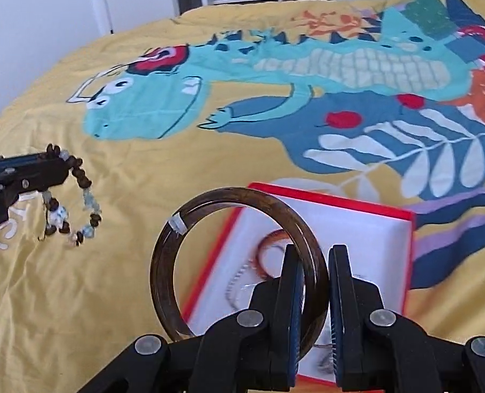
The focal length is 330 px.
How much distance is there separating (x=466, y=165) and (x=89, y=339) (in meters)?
0.561

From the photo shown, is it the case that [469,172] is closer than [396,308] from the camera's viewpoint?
No

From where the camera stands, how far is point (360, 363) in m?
0.067

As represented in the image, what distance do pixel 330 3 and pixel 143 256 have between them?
3.606ft

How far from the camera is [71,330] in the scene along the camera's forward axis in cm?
35.2

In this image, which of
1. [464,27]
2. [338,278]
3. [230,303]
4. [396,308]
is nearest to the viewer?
[338,278]

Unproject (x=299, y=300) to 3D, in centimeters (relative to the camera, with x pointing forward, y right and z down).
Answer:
(9.2, 1.6, 3.0)

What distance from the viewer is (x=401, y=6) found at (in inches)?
34.42

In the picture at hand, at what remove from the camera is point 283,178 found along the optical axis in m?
0.459

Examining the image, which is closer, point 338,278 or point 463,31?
point 338,278

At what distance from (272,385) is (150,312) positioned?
1.060ft

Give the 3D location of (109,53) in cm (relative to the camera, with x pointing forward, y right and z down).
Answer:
(105.4, -51.0, -49.6)

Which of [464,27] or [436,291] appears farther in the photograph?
[464,27]

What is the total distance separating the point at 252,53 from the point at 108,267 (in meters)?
0.631

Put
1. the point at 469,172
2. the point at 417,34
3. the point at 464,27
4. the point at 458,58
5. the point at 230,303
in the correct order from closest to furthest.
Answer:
the point at 230,303 → the point at 469,172 → the point at 458,58 → the point at 464,27 → the point at 417,34

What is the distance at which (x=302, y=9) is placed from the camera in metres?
1.049

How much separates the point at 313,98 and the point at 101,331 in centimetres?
52.5

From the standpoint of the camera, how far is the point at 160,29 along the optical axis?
3.670 feet

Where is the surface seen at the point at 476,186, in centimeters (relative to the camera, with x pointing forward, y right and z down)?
(36.5, 31.4, -0.9)

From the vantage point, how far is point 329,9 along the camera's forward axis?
1.009m

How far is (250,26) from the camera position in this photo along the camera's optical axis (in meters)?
0.949

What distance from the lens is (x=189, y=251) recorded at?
409 mm

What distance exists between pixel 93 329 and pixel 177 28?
3.428 feet
